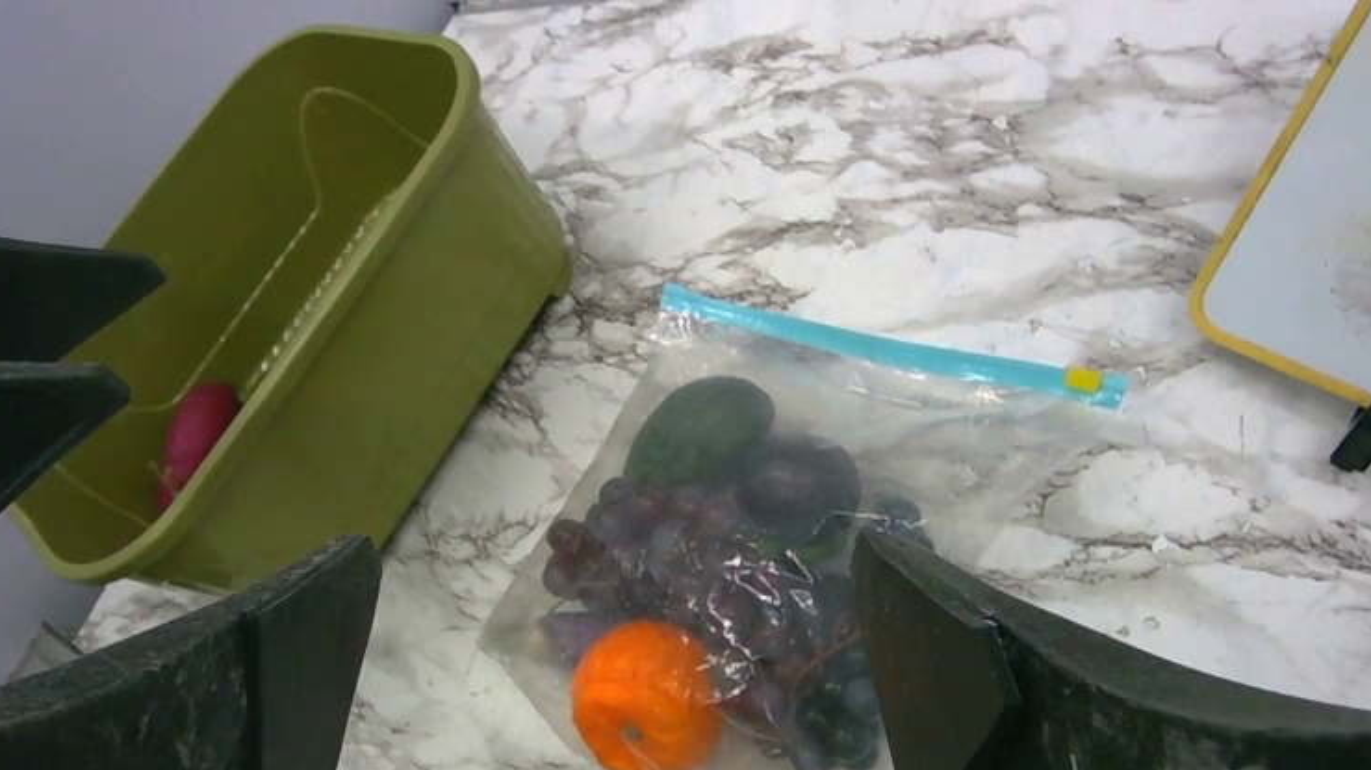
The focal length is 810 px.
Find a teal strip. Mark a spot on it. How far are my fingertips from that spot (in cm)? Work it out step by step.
Where the fingertips would meet: pixel (616, 550), depth ≈ 14.9 cm
Teal strip: pixel (950, 362), depth ≈ 44.3 cm
Forward = object depth - fingertip depth = 44.3 - 14.9 = 29.4 cm
Right of the fingertips ≈ 17.1 cm
Down from the fingertips ≈ -6.7 cm
Distance = √(forward² + right² + down²) = √(29.4² + 17.1² + (-6.7)²) = 34.7 cm
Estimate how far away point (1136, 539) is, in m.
0.370
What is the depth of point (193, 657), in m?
0.088
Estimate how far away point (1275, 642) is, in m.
0.331
